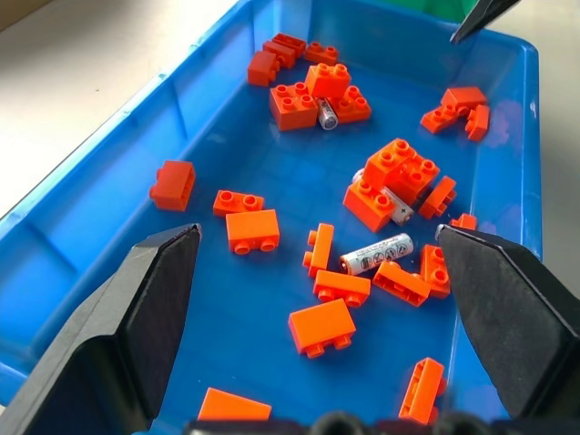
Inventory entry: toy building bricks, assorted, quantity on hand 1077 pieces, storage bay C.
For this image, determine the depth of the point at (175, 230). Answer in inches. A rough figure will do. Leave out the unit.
4

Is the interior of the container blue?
Yes, the interior of the container is blue.

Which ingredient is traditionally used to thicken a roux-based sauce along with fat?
Wheat flour

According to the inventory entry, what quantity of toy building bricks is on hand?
The quantity on hand is 1077 pieces.

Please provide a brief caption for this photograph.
Gripper above scattered toy bricks and batteries

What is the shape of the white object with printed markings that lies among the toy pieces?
It is cylindrical.

